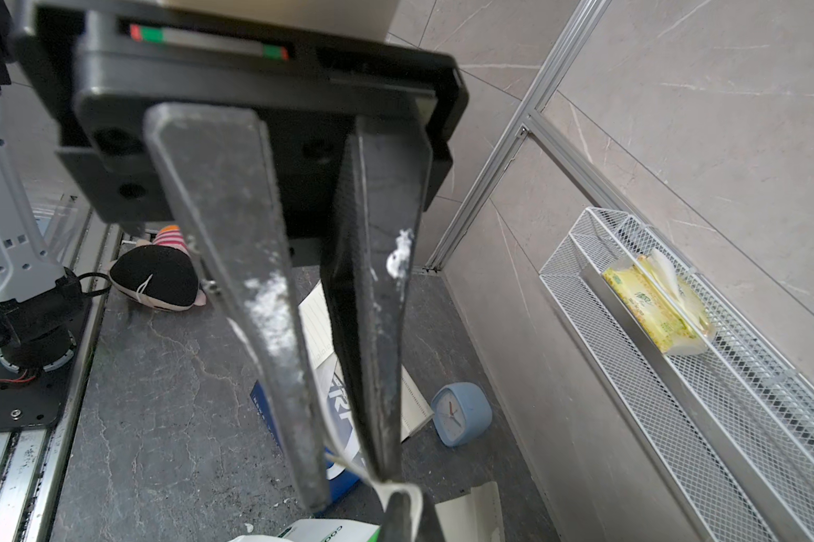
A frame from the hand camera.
(1) What does the blue clock at 460,404 measure across?
A: 46 mm B: 69 mm C: 105 mm
Solution: C
(2) For this image, determine the depth of the plush toy at 153,273.
A: 514 mm B: 1118 mm C: 5288 mm D: 2431 mm
Solution: A
(3) What's the z-distance of the blue clock at 460,404 from the camera?
A: 604 mm B: 1253 mm
Solution: A
(4) Compute the norm of the vector from the blue clock at 460,404 to the plush toy at 153,273.
A: 993 mm B: 509 mm
Solution: B
